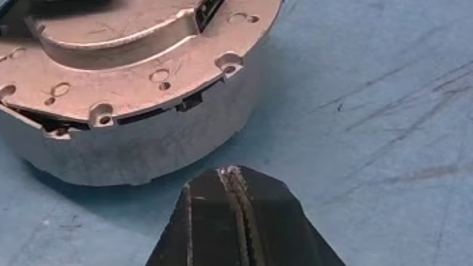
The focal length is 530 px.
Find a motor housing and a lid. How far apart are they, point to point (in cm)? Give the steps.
Motor housing: at (144, 145), depth: about 14.3 cm
Lid: at (130, 23), depth: about 14.6 cm
Offset across the image: about 3.4 cm
Depth offset = 14.6 - 14.3 = 0.3 cm
Total distance = sqrt(offset across the image^2 + depth offset^2) = sqrt(3.4^2 + 0.3^2) = 3.4 cm
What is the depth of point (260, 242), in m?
0.07
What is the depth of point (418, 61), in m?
0.19
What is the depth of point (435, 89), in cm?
18.2
